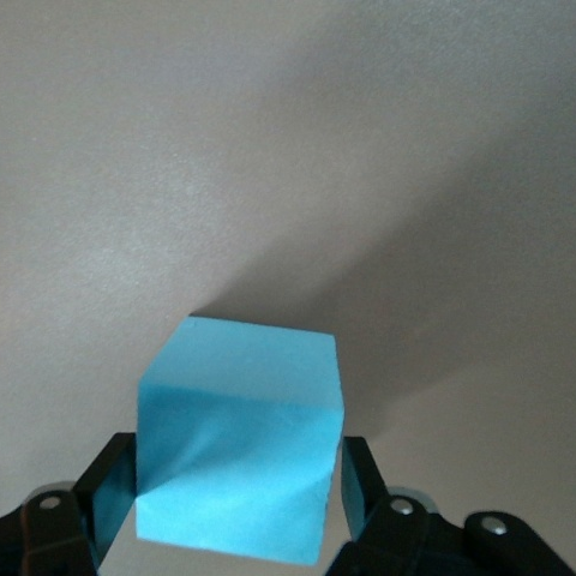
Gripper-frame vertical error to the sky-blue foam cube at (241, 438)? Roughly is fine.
It's 2 centimeters up.
